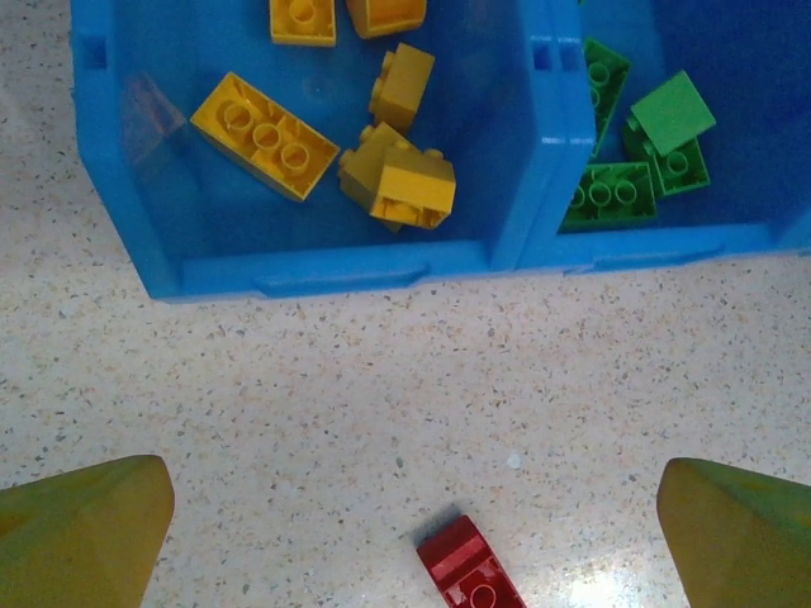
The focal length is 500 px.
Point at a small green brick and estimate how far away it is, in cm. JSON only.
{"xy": [674, 114], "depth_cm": 25.5}
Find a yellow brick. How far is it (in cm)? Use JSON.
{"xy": [246, 126], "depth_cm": 23.6}
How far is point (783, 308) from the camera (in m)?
0.31
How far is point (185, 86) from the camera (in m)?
0.23
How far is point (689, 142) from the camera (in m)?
0.27
